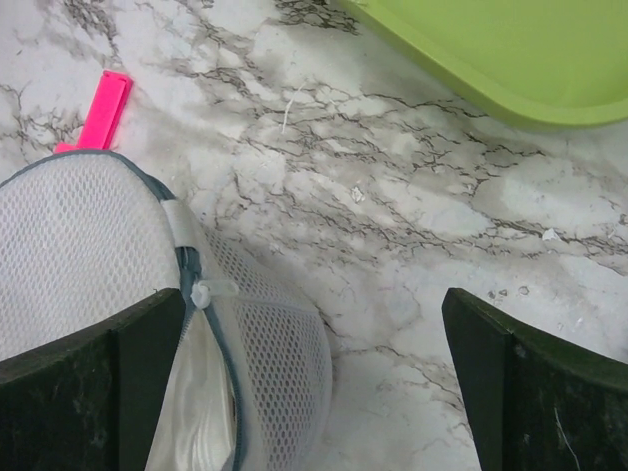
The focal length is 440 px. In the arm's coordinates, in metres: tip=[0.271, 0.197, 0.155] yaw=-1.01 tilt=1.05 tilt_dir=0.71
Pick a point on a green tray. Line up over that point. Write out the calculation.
Green tray: at (555, 62)
Going straight down, the gripper lands at: (370, 302)
Error right in the image ≈ 0.121 m
Error up in the image ≈ 0.148 m
Image right, in the arm's axes = (cos(yaw), sin(yaw)) = (cos(-1.01), sin(-1.01)) = (0.532, -0.847)
Image up, in the arm's axes = (-sin(yaw), cos(yaw)) = (0.847, 0.532)
Move = error right × image right + error up × image up = 0.121 × (0.532, -0.847) + 0.148 × (0.847, 0.532) = (0.190, -0.024) m
Goal = tip + move = (0.271, 0.197) + (0.190, -0.024) = (0.461, 0.173) m
Distance to move = √(0.190² + (-0.024)²) = 0.192 m
Lined up before the move (within 0.02 m)? 0.192 ≥ 0.02, so no
